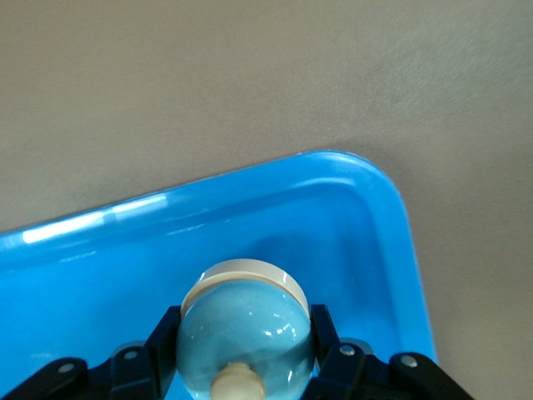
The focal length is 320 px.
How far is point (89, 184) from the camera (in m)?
0.18
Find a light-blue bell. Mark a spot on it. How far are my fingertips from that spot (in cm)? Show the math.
Where the fingertips would meet: pixel (247, 318), depth ≈ 16.4 cm
Light-blue bell: pixel (245, 325), depth ≈ 11.9 cm
Forward = object depth − fingertip depth = 11.9 − 16.4 = -4.5 cm
Right of the fingertips ≈ 0.2 cm
Down from the fingertips ≈ -1.4 cm
Straight-line distance = √(forward² + right² + down²) = √((-4.5)² + 0.2² + (-1.4)²) = 4.7 cm
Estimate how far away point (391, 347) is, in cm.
16.1
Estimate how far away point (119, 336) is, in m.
0.19
